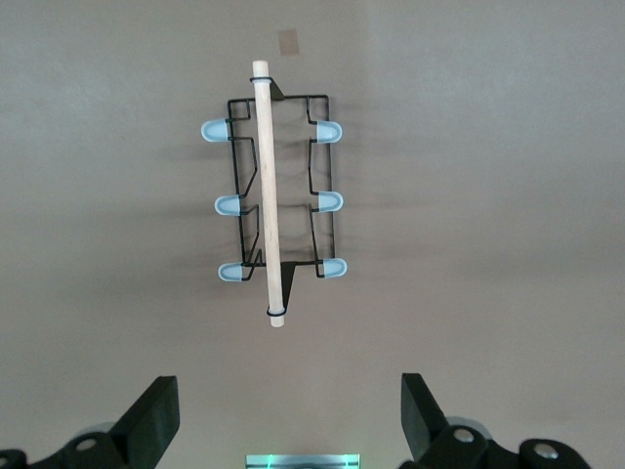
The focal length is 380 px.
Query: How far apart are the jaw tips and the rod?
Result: Approximately 10.4 in.
